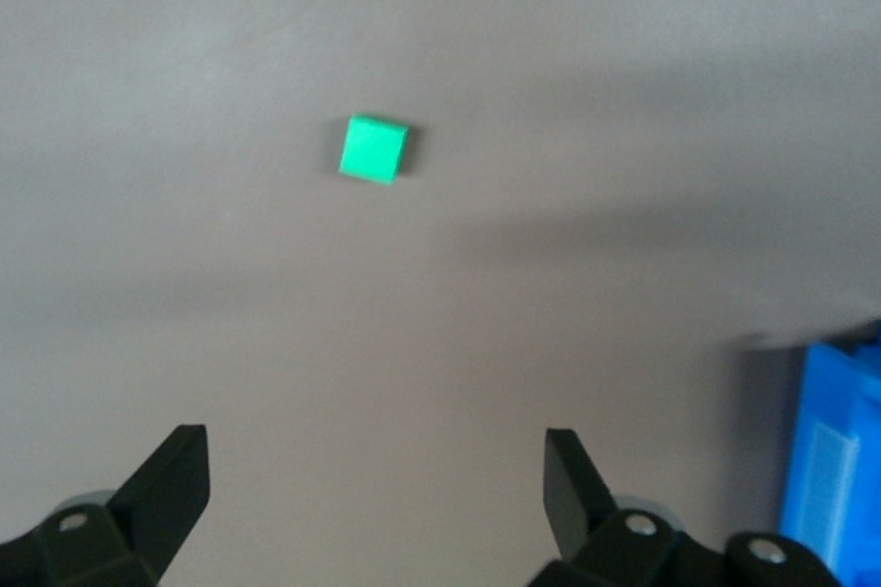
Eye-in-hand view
Of two statements, 'the blue bin near (833,485) is left of the centre' and 'the blue bin near (833,485) is right of the centre', which is false, the first or the second?
A: the first
B: the second
Answer: A
Is the blue bin near (833,485) neither right of the centre nor in the exact middle of the photo?
A: no
B: yes
Answer: A
